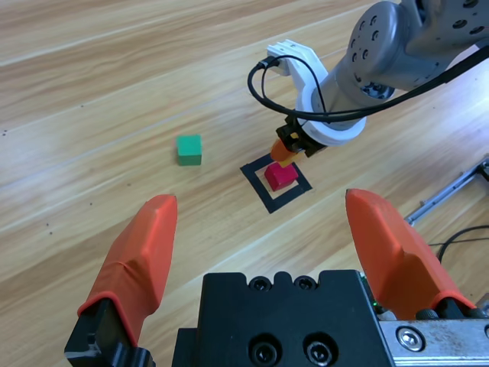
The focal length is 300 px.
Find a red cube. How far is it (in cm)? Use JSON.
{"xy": [279, 176], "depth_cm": 53.3}
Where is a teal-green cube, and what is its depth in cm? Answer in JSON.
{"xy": [189, 144], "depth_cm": 52.2}
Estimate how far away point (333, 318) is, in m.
0.070
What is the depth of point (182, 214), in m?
0.514
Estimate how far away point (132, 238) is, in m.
0.101
